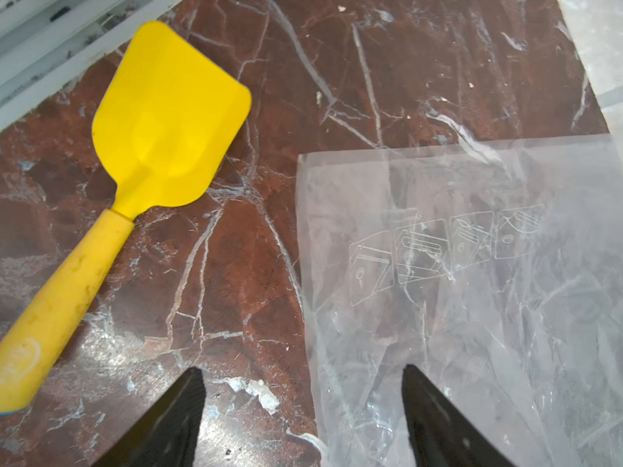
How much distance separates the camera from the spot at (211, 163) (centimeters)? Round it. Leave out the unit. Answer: 16
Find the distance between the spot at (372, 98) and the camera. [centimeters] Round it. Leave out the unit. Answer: 21
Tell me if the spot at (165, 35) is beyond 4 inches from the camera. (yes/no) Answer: Yes
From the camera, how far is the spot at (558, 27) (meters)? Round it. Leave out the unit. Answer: 0.29
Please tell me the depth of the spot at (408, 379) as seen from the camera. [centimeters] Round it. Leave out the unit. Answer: 9
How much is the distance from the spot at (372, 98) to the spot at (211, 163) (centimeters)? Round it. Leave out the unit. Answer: 14
